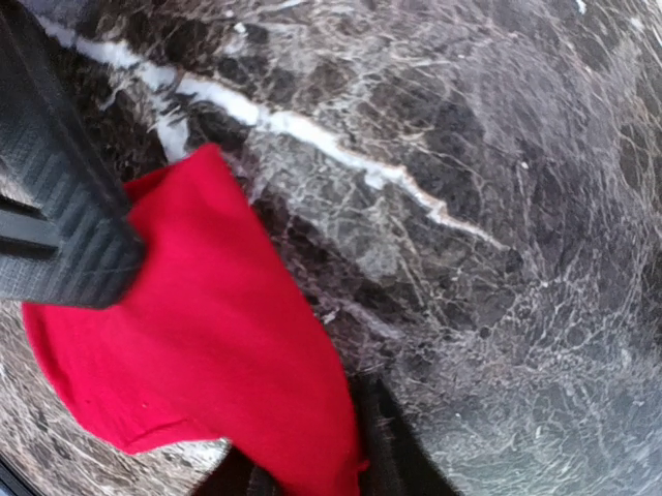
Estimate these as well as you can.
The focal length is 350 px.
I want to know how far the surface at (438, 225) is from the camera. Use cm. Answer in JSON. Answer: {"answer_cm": 8.3}
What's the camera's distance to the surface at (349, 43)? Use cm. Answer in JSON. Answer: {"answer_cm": 7.6}
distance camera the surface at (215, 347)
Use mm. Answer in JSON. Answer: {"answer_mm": 66}
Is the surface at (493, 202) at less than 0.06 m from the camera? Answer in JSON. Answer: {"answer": false}
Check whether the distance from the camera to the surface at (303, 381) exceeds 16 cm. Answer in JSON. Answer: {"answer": false}
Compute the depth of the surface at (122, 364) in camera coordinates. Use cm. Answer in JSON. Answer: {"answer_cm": 8.8}
